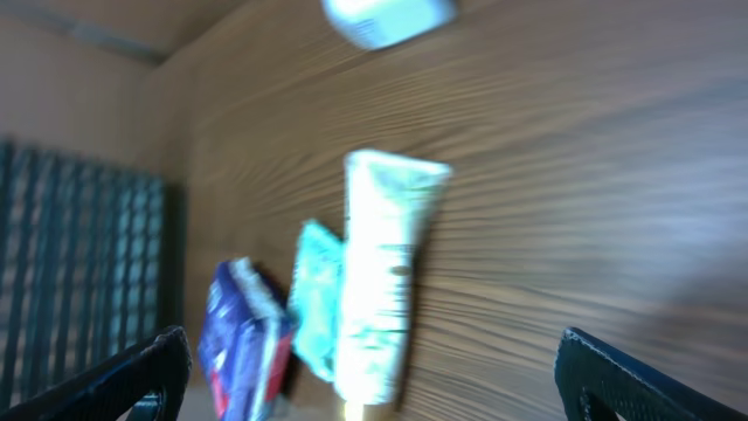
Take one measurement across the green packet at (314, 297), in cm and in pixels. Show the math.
True span ≈ 13.5 cm
Edges: (308, 367), (321, 225)
Apparent span = √((321 - 308)² + (367 - 225)²) = 143 px
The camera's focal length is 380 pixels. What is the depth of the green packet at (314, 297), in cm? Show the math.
Depth = focal length × true span / apparent span = 380 × 13.5 / 143 = 35.9 cm
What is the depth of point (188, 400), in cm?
55.9
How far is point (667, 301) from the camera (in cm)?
20.4
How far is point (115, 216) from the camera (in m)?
0.541
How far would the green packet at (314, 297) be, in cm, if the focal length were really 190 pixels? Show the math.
Depth = focal length × true span / apparent span = 190 × 13.5 / 143 = 17.9 cm
